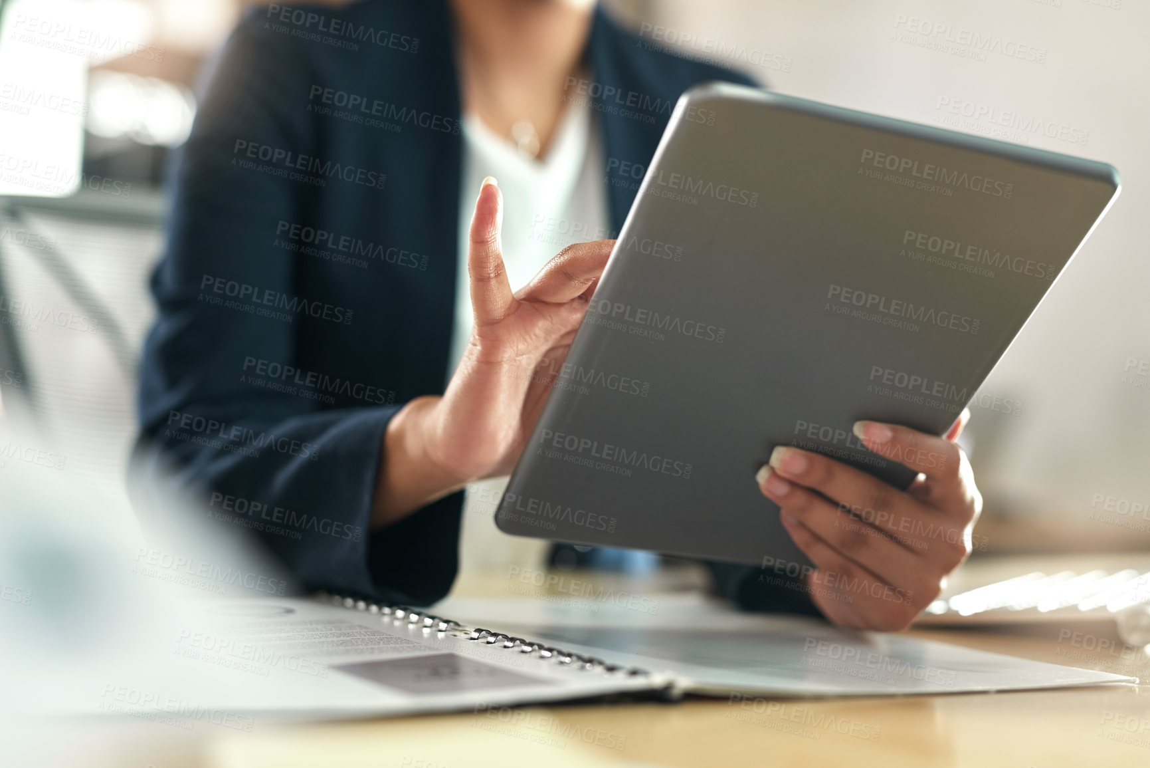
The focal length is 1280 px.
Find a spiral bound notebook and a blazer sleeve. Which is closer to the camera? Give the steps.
Spiral bound notebook: pixel (536, 660), depth: about 42.5 cm
Blazer sleeve: pixel (221, 335), depth: about 67.6 cm
Depths: 42.5 < 67.6
Answer: spiral bound notebook
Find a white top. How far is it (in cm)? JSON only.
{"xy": [527, 248], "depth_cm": 82.3}
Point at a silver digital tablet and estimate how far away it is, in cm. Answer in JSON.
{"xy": [790, 314], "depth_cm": 46.5}
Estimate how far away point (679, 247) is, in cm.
44.1
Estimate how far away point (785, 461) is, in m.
0.517
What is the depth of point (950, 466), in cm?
52.5
